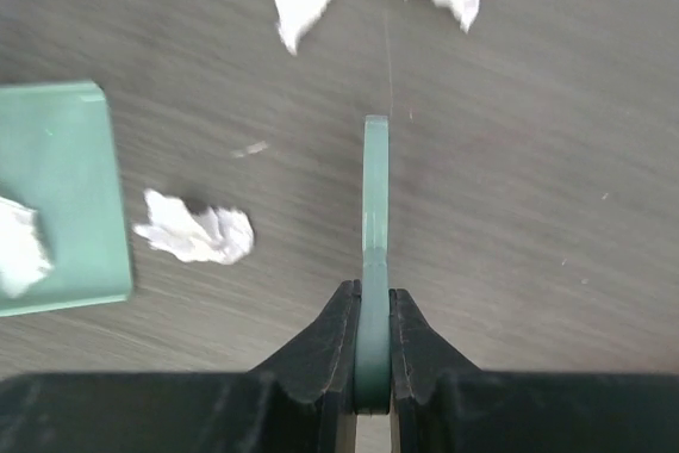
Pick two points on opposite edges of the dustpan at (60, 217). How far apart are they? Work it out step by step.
Physical size ≈ 14.6 cm
Endpoints: (53, 85), (66, 306)
Apparent size = sqrt((66 - 53)^2 + (306 - 85)^2) = 221 px
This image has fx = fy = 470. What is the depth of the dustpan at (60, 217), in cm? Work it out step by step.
Depth = focal length * physical size / apparent size = 470 * 14.6 / 221 = 31.0 cm
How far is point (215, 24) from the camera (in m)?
0.313
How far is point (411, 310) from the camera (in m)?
0.119
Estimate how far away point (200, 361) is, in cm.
31.6
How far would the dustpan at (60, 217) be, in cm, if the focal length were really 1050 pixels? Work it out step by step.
Depth = focal length * physical size / apparent size = 1050 * 14.6 / 221 = 69.4 cm
